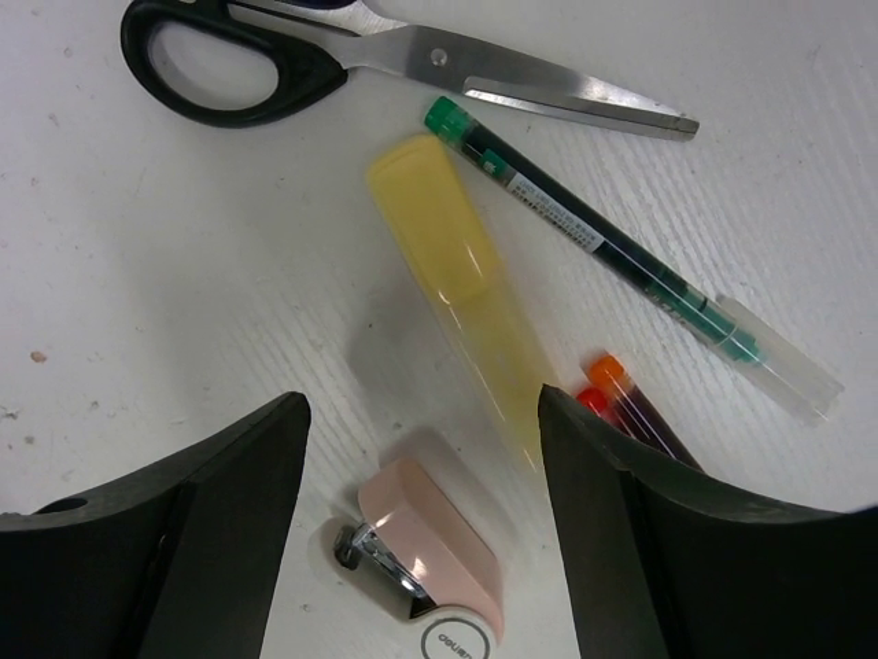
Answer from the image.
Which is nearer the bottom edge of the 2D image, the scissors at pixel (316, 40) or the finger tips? The finger tips.
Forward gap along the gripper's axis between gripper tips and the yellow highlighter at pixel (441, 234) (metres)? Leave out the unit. 0.032
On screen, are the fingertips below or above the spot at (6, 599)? Above.
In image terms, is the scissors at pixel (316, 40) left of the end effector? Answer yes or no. Yes.
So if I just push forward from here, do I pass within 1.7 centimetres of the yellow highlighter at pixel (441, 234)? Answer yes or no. No.
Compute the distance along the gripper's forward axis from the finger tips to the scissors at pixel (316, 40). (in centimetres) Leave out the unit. 7.3
